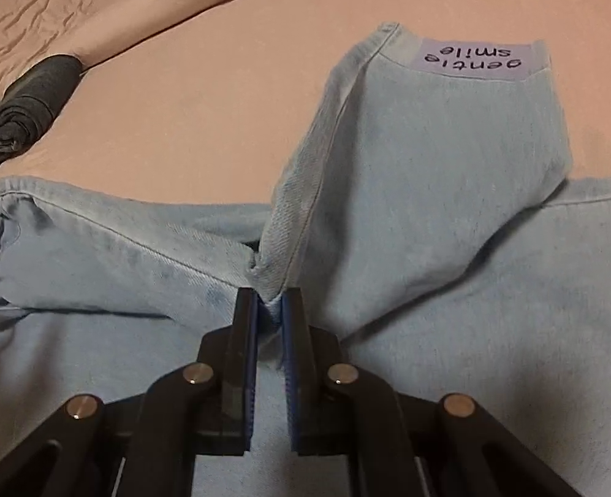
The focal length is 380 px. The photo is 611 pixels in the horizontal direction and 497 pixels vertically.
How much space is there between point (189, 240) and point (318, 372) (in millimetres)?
79

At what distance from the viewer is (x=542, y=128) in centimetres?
17.0

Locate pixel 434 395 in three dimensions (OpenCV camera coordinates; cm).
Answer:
(5.3, 6.1, 14.0)

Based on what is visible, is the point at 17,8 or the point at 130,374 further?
the point at 17,8

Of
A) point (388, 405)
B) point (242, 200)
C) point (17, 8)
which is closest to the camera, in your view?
point (388, 405)

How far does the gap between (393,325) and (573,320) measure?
0.083 meters

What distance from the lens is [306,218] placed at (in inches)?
5.78

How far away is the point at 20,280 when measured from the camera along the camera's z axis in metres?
0.249

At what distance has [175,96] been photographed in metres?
0.382

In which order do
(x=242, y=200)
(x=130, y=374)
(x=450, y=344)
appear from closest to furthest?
(x=450, y=344) → (x=130, y=374) → (x=242, y=200)

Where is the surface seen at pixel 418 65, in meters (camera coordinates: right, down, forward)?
(0.086, -0.130, 0.244)

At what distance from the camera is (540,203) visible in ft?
0.514

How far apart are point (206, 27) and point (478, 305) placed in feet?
1.766

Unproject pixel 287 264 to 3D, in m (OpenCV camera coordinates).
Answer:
(-0.007, 0.006, 0.137)

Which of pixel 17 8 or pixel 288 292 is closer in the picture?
pixel 288 292

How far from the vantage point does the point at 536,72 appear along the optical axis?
196mm

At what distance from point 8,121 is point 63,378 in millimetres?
539

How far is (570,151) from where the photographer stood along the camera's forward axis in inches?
6.33

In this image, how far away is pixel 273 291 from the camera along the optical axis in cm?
13.2

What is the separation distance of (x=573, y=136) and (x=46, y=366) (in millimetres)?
381

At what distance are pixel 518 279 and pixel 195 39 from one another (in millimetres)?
518

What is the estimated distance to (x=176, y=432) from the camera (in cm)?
6.3
